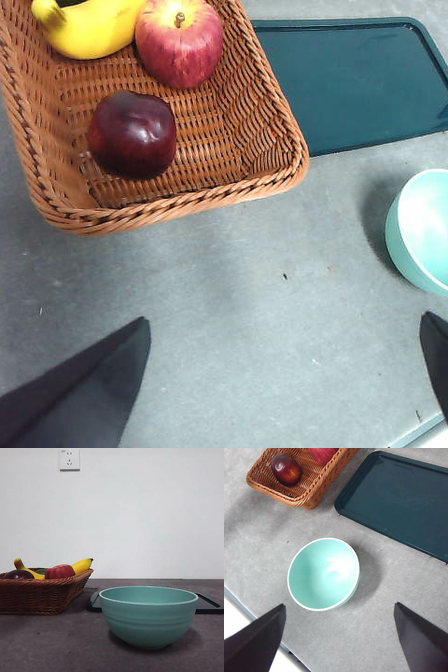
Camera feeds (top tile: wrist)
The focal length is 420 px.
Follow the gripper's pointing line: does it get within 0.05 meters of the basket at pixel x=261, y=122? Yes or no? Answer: yes
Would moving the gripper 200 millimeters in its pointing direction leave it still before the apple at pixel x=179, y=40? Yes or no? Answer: yes
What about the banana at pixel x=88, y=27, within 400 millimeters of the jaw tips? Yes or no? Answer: yes
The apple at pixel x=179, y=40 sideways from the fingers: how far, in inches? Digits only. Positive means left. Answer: 3.3
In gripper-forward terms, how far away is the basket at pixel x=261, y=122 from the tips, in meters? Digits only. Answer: 0.264
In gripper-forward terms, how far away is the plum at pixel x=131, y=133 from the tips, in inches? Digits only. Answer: 7.3
